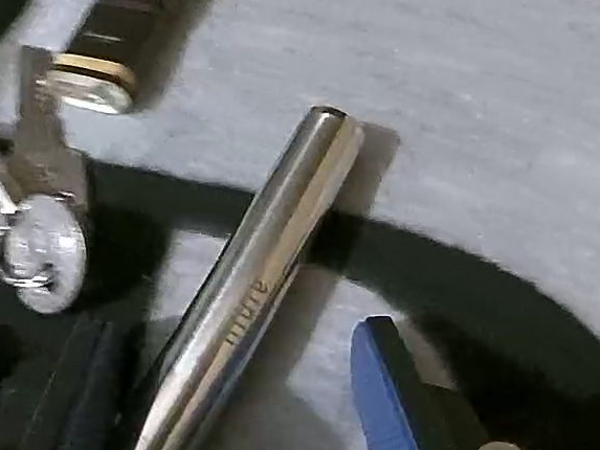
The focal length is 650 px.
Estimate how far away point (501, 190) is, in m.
0.15
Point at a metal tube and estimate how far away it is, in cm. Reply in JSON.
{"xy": [187, 388], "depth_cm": 11.3}
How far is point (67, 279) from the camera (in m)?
0.13
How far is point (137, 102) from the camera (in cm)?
16.7
